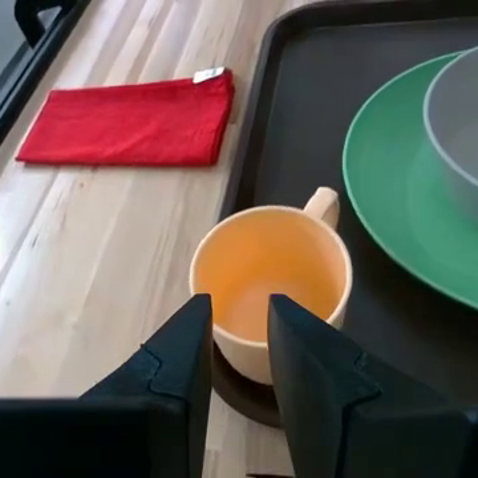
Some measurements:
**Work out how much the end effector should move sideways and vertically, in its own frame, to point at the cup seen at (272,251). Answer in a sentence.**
The in-plane displacement from the gripper axis to the cup seen at (272,251) amounts to 1.2 inches right and 1.7 inches down.

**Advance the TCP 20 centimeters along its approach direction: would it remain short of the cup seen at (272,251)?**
no

